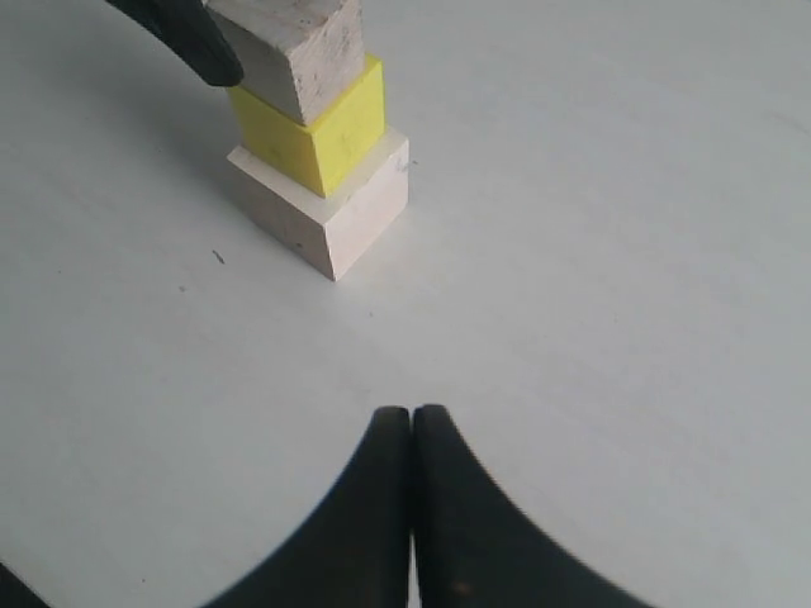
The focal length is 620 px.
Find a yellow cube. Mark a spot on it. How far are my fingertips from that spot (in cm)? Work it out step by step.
Where the fingertips would meet: at (412, 455), depth ≈ 12.0 cm
Yellow cube: at (317, 155), depth ≈ 32.8 cm
Ahead = object depth − fingertip depth = 32.8 − 12.0 = 20.8 cm
Right of the fingertips ≈ -4.7 cm
Down from the fingertips ≈ -9.9 cm
Distance = √(ahead² + right² + down²) = √(20.8² + (-4.7)² + (-9.9)²) = 23.5 cm
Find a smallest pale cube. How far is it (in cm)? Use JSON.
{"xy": [331, 231], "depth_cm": 37.0}
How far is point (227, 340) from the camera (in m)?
0.412
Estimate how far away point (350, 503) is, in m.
0.082
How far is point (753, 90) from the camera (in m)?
0.507
